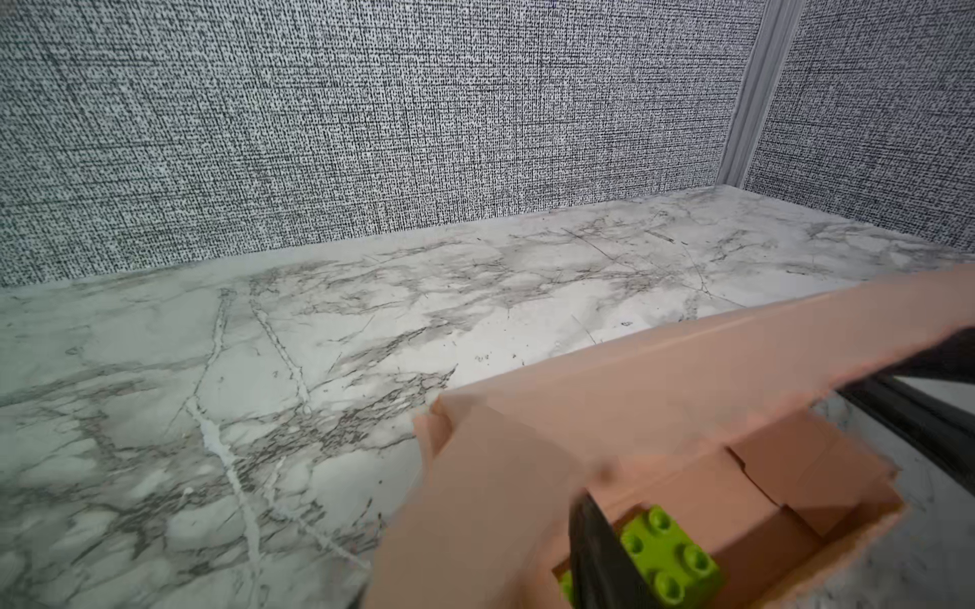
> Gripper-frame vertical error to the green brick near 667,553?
5.1 centimeters down
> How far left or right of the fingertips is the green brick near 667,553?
6.5 centimeters right
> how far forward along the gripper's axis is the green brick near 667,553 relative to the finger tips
1.7 centimeters
